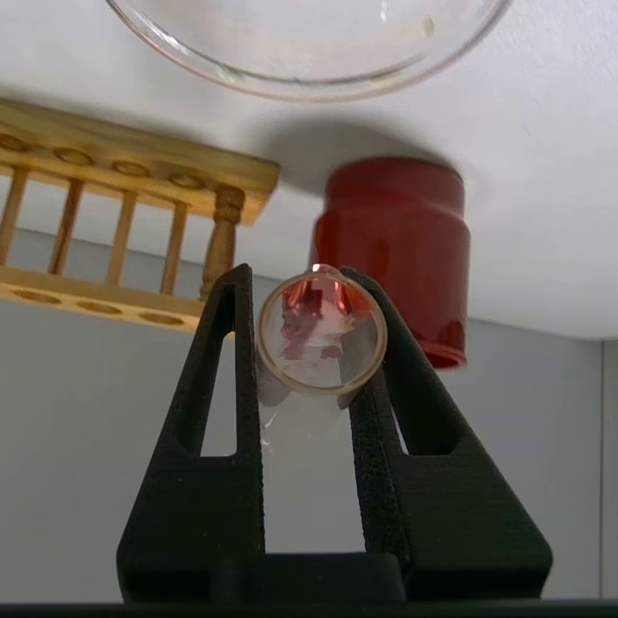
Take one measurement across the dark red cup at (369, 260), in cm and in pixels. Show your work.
Physical size ~ 7.3 cm
Edges: (311, 258), (468, 265)
Size in the image = sqrt((468 - 311)**2 + (265 - 258)**2) = 157 px
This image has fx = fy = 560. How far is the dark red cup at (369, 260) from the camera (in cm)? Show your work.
Distance = focal length * physical size / size in the image = 560 * 7.3 / 157 = 26.0 cm
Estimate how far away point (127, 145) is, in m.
0.262
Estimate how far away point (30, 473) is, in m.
0.420
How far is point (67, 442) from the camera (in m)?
0.430
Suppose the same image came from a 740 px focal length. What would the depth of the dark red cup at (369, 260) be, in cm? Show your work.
Distance = focal length * physical size / size in the image = 740 * 7.3 / 157 = 34.4 cm
